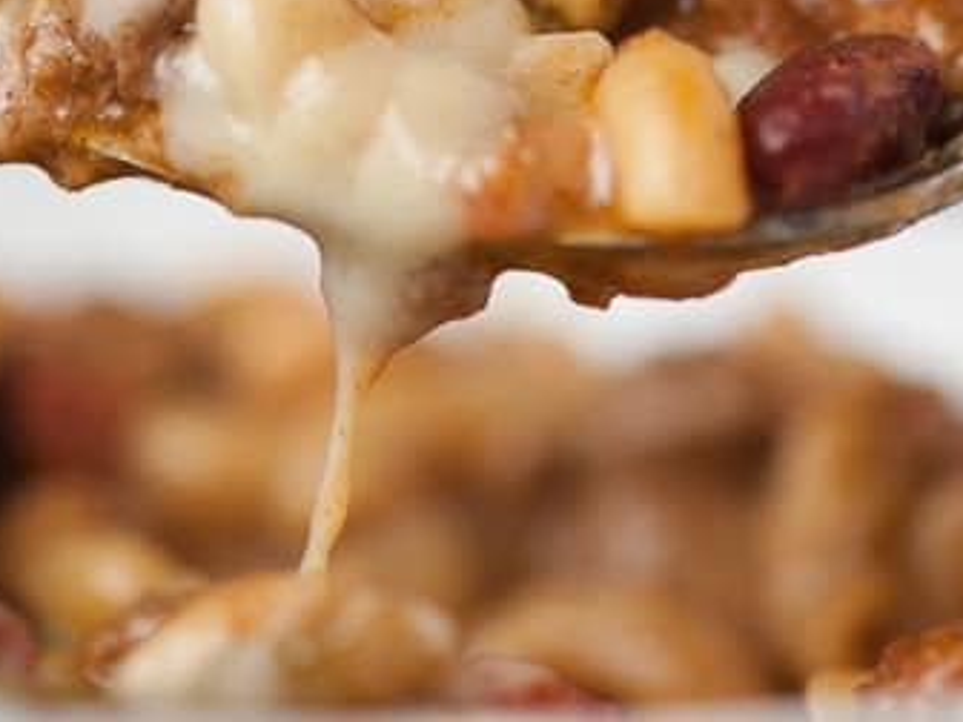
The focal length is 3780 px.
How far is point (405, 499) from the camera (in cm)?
34.2
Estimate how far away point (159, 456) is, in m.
0.346
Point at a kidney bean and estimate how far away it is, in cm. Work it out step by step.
Pixel: (838, 116)
Edge pixels: (746, 170), (932, 58)
Span in pixels = √((932 − 746)² + (170 − 58)²) = 217 px
Physical span ≈ 1.5 cm
Distance = focal length × physical span / span in pixels = 3780 × 1.5 / 217 = 26.1 cm
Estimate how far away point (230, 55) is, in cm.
24.9
